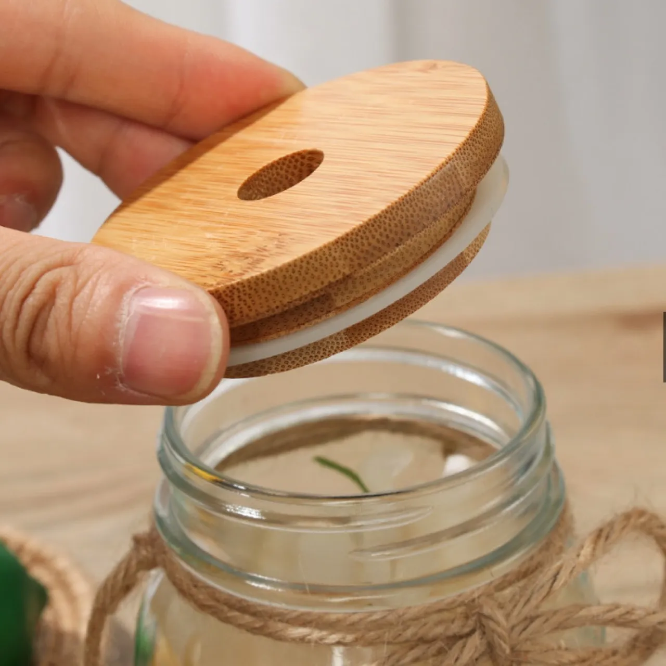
pixel (663, 532)/the bamboo lid near (326, 210) closer to camera ... The bamboo lid near (326, 210).
depth reading for the white silicone seal ring near (399, 287) ... 20 cm.
the glass jar rim near (325, 499) camera distance ... 21 cm.
3D dist the bamboo lid near (326, 210) to the glass jar rim near (325, 499) ... 5 cm.
